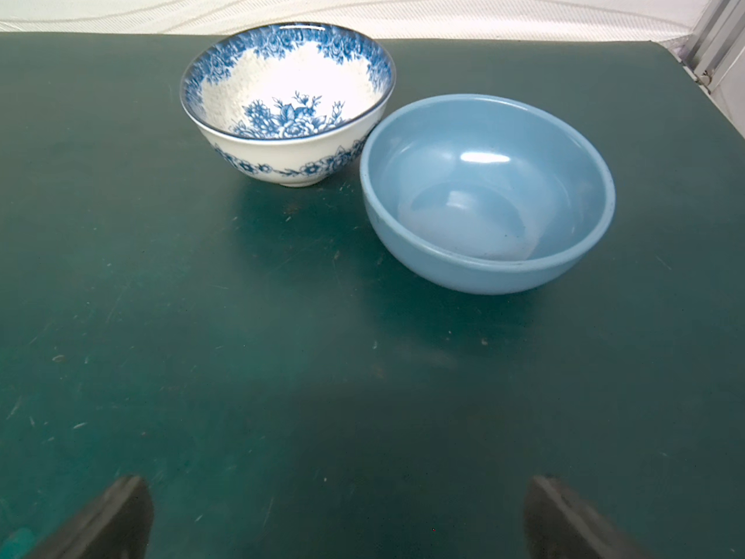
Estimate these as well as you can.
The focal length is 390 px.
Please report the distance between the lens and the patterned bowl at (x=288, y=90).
272mm
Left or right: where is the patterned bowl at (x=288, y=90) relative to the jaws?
Left
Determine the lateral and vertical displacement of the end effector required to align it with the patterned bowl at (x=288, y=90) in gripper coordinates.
Left by 30mm, then up by 73mm
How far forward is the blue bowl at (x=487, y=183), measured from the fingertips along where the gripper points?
178mm
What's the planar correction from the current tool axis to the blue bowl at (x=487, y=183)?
Right by 95mm, then up by 27mm
